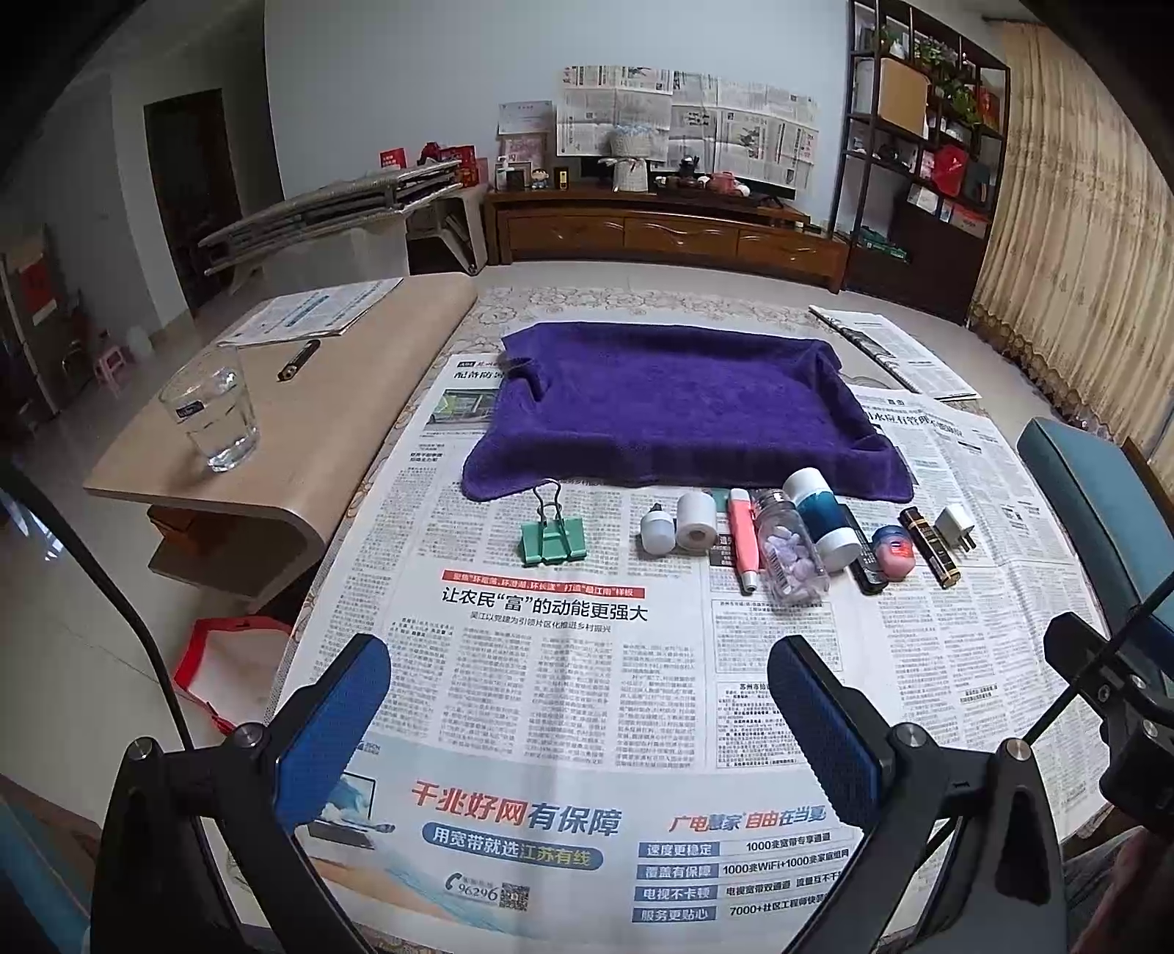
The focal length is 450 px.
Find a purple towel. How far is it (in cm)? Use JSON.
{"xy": [633, 405], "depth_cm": 41.6}
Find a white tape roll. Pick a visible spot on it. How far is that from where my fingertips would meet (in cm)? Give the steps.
Where the fingertips would meet: at (578, 628), depth ≈ 13.1 cm
White tape roll: at (695, 508), depth ≈ 29.9 cm
Forward = object depth - fingertip depth = 29.9 - 13.1 = 16.8 cm
Right of the fingertips ≈ 7.8 cm
Down from the fingertips ≈ -3.7 cm
Distance = √(forward² + right² + down²) = √(16.8² + 7.8² + (-3.7)²) = 18.9 cm
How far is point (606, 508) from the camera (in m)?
0.334
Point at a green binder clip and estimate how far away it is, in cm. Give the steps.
Pixel: (548, 541)
Edges: (521, 526), (576, 518)
Size in pixels = √((576 - 521)² + (526 - 518)²) = 56 px
Real size ≈ 3.7 cm
Distance from the camera = focal length · real size / size in pixels = 450 · 3.7 / 56 = 29.7 cm
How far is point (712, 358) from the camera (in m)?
0.476
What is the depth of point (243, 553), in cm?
42.4
